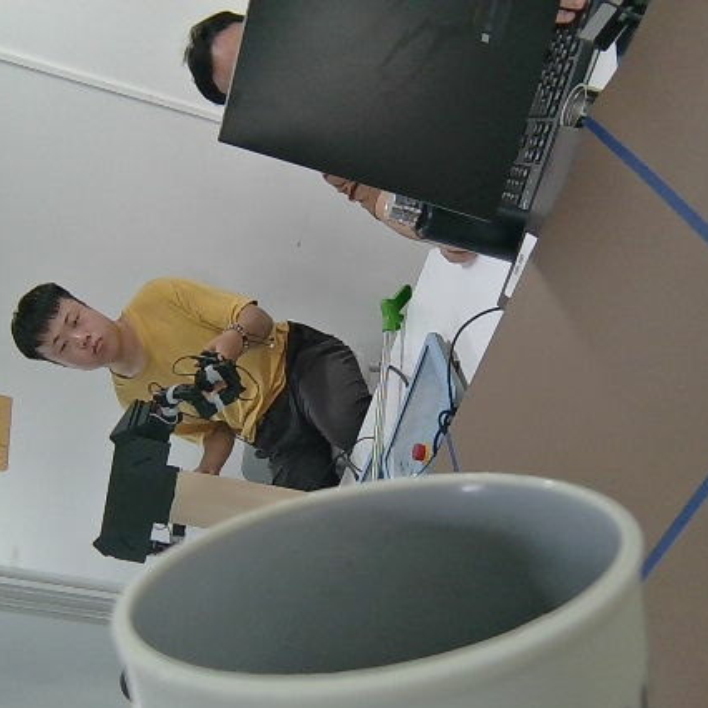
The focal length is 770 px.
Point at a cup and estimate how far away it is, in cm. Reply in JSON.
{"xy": [427, 635], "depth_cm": 16.3}
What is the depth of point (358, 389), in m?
1.99
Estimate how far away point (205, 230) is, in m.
2.81
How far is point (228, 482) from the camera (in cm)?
189.3
